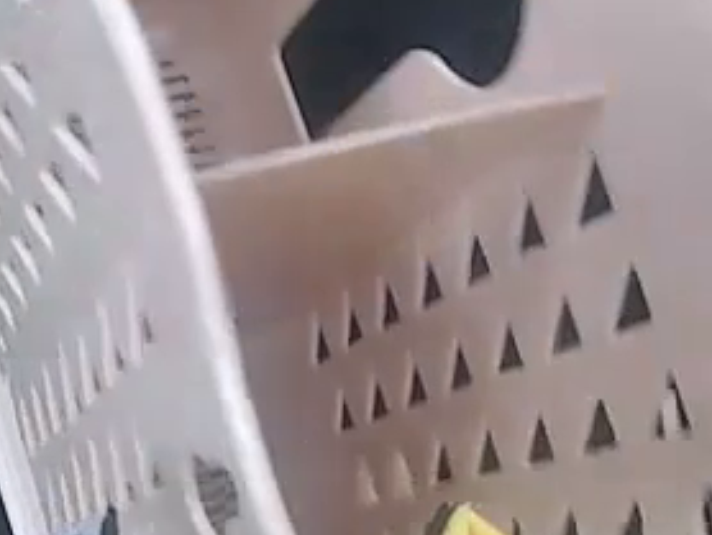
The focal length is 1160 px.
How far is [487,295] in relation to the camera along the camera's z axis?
19.1cm

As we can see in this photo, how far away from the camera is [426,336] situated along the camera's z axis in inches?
8.14

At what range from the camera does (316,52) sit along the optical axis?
313 mm

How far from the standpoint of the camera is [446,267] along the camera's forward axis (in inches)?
7.82

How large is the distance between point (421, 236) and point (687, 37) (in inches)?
2.16

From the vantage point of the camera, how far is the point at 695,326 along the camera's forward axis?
164 mm

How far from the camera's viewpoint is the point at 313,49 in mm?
314

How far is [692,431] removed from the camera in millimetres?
160

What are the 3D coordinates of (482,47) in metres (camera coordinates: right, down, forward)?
(0.033, -0.059, 0.326)

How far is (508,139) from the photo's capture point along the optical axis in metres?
0.179

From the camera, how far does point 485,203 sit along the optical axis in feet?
0.616

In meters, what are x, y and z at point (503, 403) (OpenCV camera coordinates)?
(0.024, 0.022, 0.190)

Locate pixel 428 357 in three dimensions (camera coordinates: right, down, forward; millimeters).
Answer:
(13, 16, 207)
